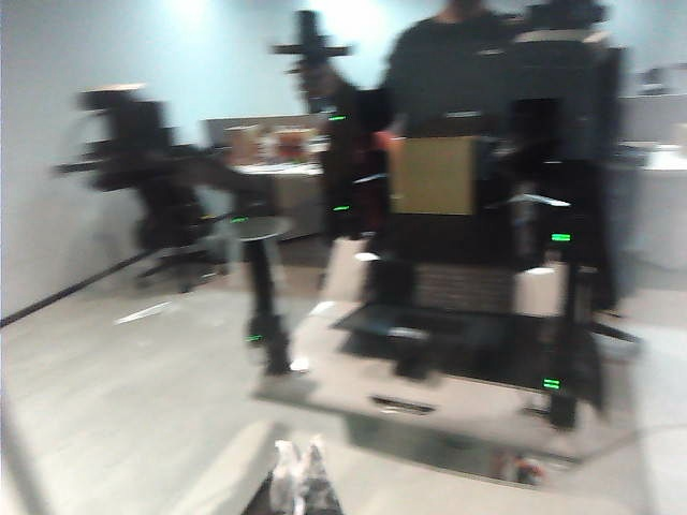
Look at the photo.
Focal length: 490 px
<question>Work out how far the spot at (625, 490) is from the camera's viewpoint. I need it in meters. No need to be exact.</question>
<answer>0.81m</answer>
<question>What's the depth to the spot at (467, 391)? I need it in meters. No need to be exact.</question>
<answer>1.03m</answer>
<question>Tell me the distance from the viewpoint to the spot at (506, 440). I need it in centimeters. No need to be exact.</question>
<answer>90cm</answer>
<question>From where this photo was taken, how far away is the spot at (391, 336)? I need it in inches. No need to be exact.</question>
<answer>41in</answer>
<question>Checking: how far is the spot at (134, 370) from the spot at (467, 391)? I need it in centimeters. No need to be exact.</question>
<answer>213cm</answer>
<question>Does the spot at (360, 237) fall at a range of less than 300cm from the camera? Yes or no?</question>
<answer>yes</answer>
